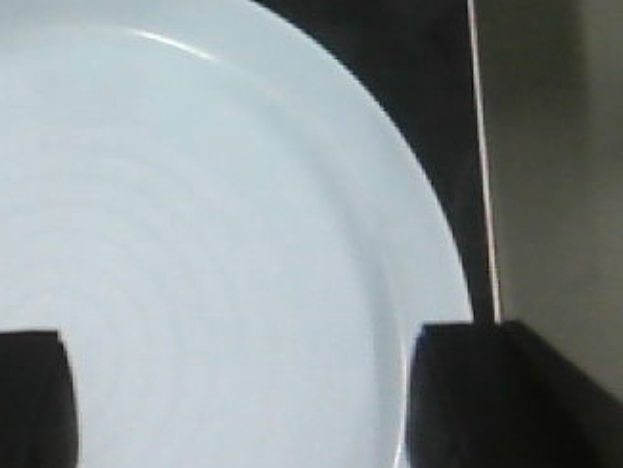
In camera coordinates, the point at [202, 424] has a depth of 21.3 centimetres.
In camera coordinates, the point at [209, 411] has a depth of 21.4 centimetres.
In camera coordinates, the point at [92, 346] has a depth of 21.7 centimetres.
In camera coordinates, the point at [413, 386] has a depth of 11.1 centimetres.
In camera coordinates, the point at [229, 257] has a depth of 22.0 centimetres.
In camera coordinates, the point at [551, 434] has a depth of 9.6 centimetres.
